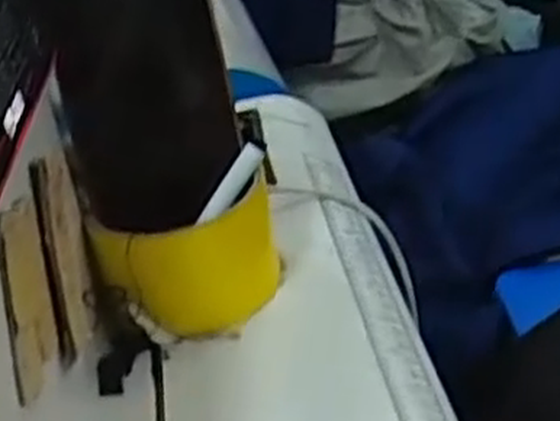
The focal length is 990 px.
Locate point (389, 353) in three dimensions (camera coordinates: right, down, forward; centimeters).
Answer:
(4.8, 6.2, 43.9)

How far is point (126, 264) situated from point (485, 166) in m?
0.565

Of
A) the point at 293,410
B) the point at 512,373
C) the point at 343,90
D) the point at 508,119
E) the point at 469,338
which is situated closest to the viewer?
the point at 293,410

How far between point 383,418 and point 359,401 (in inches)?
0.53

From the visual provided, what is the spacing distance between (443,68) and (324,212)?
659mm

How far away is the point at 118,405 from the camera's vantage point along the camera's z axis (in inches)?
16.82

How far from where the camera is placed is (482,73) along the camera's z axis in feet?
3.714

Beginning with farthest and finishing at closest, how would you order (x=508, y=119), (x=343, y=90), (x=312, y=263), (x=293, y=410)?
(x=343, y=90) > (x=508, y=119) > (x=312, y=263) > (x=293, y=410)

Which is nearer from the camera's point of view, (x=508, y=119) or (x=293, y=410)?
(x=293, y=410)

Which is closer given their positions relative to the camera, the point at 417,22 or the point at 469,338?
the point at 469,338

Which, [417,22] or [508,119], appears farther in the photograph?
[417,22]

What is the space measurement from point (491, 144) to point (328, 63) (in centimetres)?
24.7

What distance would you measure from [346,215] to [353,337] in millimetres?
116

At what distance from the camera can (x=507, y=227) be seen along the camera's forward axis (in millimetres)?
951

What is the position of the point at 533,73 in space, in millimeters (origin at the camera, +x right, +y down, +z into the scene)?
(285, -155, 1121)

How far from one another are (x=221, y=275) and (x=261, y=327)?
0.031 m

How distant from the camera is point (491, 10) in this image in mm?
1147

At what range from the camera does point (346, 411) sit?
0.396 meters

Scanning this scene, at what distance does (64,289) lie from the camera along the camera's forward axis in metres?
0.394

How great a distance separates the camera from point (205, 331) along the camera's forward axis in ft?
1.511

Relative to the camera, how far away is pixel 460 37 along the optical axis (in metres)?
1.153

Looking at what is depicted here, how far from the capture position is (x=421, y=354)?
0.448m

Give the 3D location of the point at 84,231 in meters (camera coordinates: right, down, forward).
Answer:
(-0.089, 0.010, 0.448)
